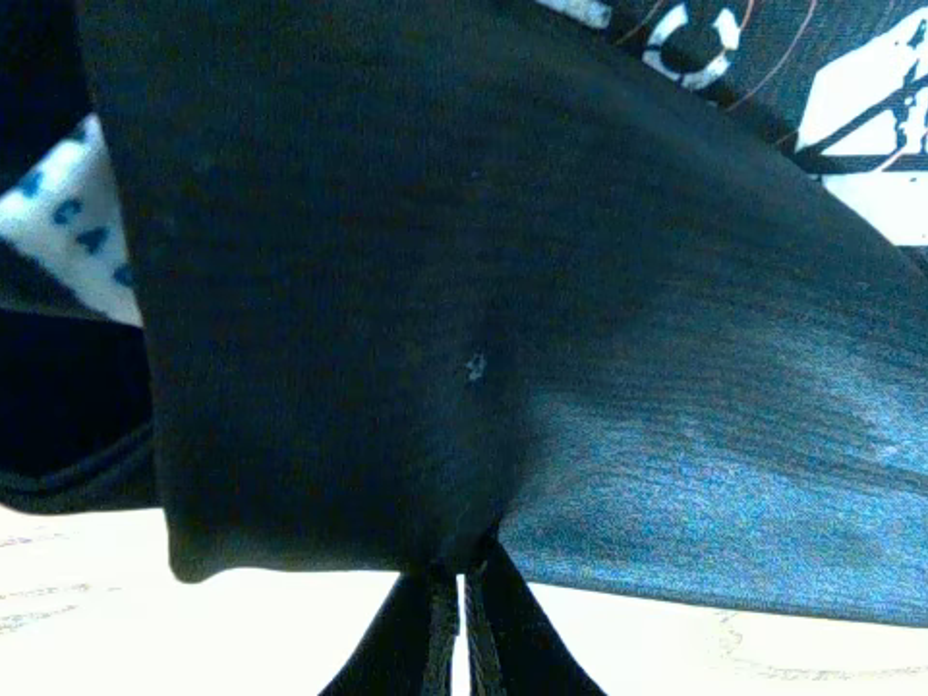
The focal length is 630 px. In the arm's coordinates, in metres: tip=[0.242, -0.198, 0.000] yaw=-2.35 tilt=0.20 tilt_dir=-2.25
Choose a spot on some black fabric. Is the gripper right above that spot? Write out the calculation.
Black fabric: pixel (522, 310)
Going straight down, the gripper lands at: (443, 528)
Error right in the image ~ 0.011 m
Error up in the image ~ 0.039 m
Image right, in the arm's axes = (cos(yaw), sin(yaw)) = (cos(-2.35), sin(-2.35)) = (-0.703, -0.711)
Image up, in the arm's axes = (-sin(yaw), cos(yaw)) = (0.711, -0.703)
Move = error right * image right + error up * image up = 0.011 * (-0.703, -0.711) + 0.039 * (0.711, -0.703) = (0.020, -0.035) m
Goal = tip + move = (0.242, -0.198) + (0.020, -0.035) = (0.262, -0.233) m
Length of the move = sqrt(0.020**2 + (-0.035)**2) = 0.040 m
Lined up (within 0.02 m)? 0.040 >= 0.02, so no
